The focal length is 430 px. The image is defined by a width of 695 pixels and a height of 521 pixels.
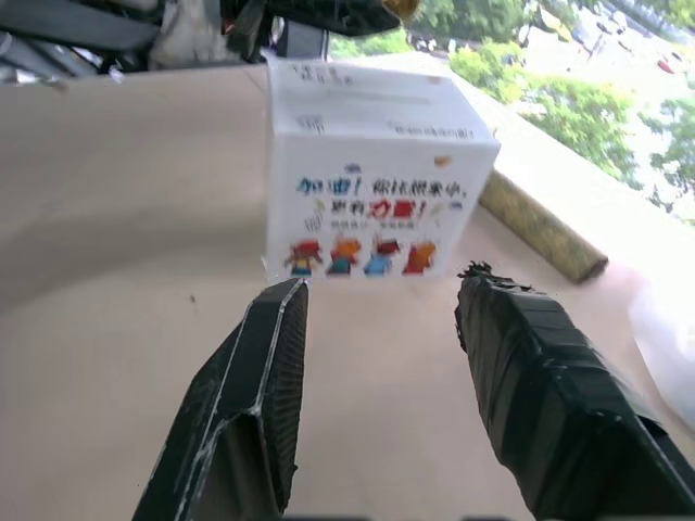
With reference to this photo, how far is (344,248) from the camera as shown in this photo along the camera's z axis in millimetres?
372

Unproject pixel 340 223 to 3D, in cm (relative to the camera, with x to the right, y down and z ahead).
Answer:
(-0.2, -2.3, 35.5)

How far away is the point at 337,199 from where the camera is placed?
0.341m

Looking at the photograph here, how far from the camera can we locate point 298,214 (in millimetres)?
345

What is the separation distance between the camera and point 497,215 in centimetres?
48.1

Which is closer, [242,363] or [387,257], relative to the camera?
[242,363]

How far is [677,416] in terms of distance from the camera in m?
0.325

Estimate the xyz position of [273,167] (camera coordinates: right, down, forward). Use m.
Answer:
(-0.052, -0.062, 0.321)

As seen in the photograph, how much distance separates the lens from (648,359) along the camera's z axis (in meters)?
0.341

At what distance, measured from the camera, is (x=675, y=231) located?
495 mm

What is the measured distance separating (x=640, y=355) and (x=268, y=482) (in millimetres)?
410

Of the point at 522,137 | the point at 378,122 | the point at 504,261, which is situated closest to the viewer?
the point at 378,122

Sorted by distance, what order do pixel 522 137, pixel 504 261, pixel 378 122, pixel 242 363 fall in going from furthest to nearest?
pixel 522 137 → pixel 504 261 → pixel 378 122 → pixel 242 363

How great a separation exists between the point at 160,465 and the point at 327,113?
298 millimetres

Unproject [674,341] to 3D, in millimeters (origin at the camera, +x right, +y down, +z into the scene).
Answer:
(261, 72, 330)

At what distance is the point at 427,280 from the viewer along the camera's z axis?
411 millimetres

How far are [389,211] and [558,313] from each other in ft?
0.934

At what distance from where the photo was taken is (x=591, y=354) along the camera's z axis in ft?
0.209

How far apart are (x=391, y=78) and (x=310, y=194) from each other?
0.132 m

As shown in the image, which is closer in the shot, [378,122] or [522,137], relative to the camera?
[378,122]

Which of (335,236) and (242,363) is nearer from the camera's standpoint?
(242,363)

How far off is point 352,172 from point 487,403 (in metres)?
0.262

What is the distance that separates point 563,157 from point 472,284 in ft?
1.902
